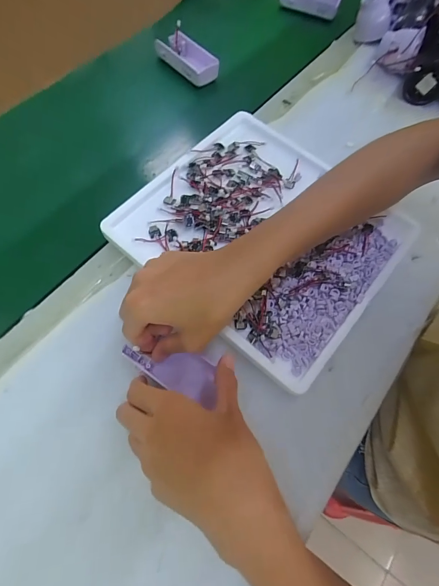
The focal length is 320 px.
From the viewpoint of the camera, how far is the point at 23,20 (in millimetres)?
321

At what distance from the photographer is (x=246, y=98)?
0.534m

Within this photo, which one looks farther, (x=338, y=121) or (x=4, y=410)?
(x=338, y=121)

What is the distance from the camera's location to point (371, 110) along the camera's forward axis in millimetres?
475

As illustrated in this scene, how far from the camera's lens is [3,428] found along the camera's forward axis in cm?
28.5

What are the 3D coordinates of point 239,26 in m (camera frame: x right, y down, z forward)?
(0.042, -0.580, 0.700)

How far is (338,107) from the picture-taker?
475 mm

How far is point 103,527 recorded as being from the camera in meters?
0.258

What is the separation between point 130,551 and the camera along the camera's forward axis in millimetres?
253

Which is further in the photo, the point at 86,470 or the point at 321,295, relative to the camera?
the point at 321,295

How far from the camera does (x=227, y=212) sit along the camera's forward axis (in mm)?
367

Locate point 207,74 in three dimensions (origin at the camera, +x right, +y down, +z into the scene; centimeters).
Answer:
(-1.9, -33.3, 48.8)

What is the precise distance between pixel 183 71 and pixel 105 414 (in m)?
0.499

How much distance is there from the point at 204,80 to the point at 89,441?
0.512m

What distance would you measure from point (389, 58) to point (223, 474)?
23.35 inches

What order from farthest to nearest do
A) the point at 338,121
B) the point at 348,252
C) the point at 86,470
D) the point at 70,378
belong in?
1. the point at 338,121
2. the point at 348,252
3. the point at 70,378
4. the point at 86,470

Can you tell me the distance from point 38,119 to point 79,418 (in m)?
0.360

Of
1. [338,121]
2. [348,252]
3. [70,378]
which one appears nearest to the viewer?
[70,378]

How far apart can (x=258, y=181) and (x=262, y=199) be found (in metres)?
0.027

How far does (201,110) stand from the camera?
20.38 inches

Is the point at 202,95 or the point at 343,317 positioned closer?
the point at 343,317

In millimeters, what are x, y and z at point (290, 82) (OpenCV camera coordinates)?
(110, -326, 498)
